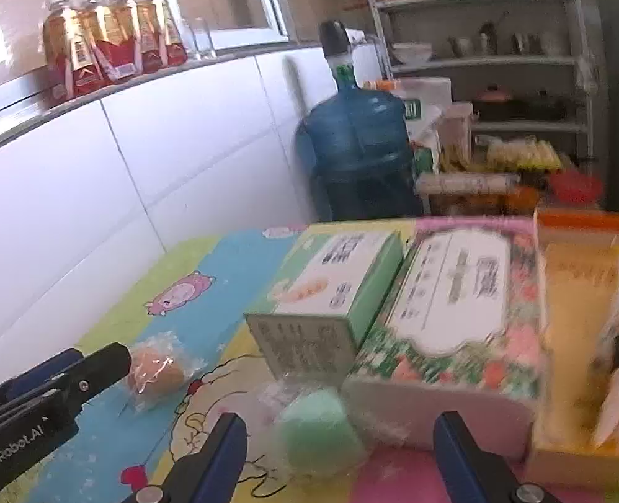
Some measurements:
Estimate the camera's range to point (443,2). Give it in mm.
1554mm
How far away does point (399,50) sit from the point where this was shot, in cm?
168.7cm
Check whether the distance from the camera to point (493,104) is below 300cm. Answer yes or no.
yes
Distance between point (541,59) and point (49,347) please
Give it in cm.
209.7cm
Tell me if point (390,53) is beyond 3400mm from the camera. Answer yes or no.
no
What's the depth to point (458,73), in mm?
1820mm
